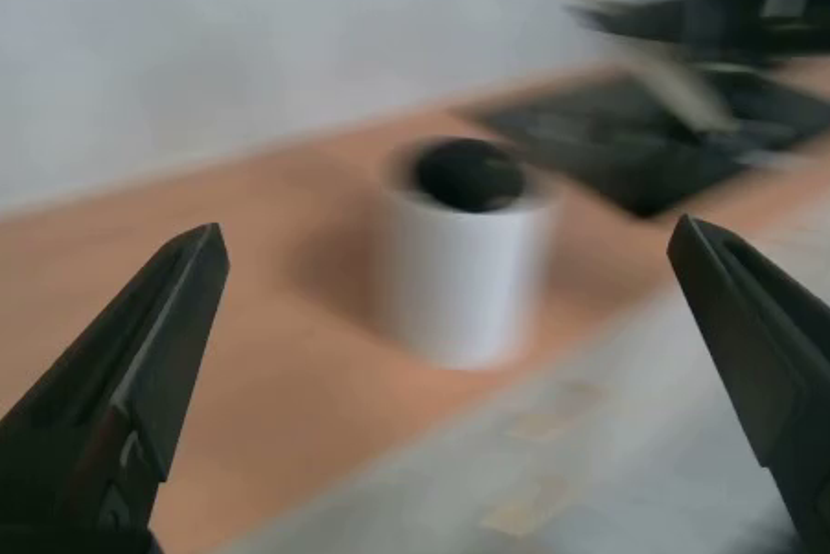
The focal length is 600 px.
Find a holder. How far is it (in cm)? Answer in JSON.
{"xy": [462, 278], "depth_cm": 53.5}
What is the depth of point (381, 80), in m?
1.07
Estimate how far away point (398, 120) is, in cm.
105.0
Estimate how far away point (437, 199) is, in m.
0.53
